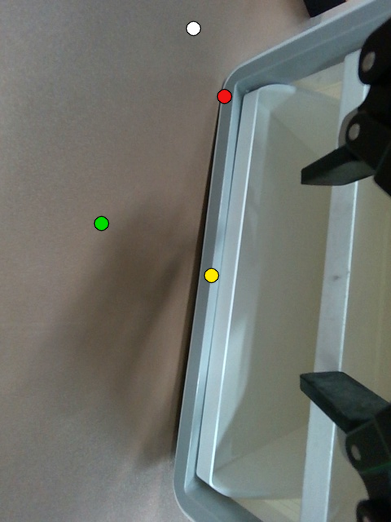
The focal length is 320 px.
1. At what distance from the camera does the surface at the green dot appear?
Approx. 16.1 cm
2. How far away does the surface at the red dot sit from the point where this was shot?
Approx. 21.3 cm
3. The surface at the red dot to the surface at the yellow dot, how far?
Approx. 12.2 cm
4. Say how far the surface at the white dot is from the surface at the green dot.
Approx. 13.8 cm
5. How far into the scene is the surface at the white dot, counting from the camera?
Approx. 19.5 cm
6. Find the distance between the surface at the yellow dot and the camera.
Approx. 19.8 cm
